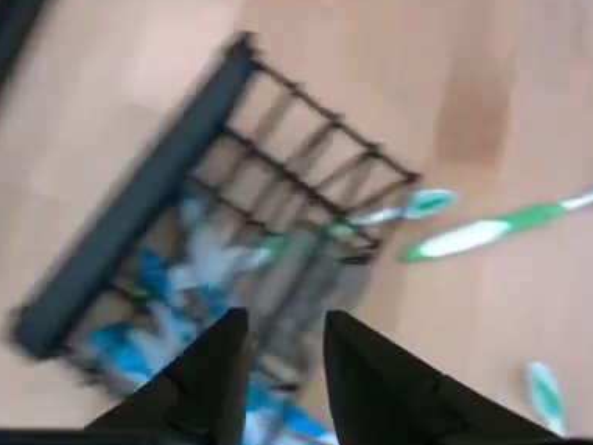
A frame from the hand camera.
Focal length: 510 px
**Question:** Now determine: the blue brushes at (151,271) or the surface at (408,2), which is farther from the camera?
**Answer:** the surface at (408,2)

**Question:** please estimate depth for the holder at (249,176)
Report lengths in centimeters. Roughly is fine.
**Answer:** around 28 cm

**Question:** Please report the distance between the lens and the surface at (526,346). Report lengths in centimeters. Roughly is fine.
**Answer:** around 31 cm

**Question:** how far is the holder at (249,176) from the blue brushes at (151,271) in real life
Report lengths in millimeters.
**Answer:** around 76 mm

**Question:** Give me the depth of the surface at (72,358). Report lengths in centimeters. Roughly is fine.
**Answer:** around 23 cm

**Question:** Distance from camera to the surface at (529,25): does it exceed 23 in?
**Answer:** no

